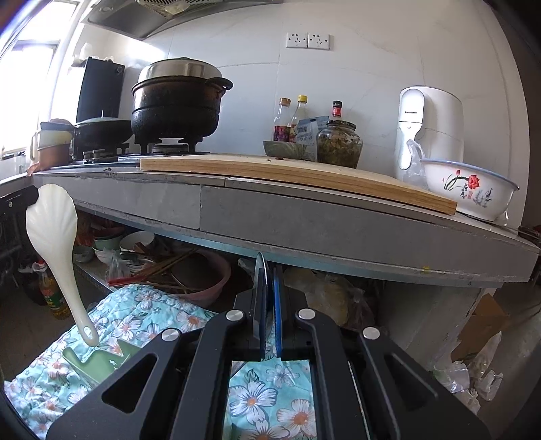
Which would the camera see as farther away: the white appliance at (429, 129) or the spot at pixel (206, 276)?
The spot at pixel (206, 276).
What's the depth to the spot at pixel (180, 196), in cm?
24.7 centimeters.
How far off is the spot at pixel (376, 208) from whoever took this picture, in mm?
192 millimeters.
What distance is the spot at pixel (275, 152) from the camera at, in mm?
530 millimeters.
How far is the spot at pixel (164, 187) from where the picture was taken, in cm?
25.0 centimeters.
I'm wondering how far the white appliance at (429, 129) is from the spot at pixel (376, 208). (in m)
0.413 meters.
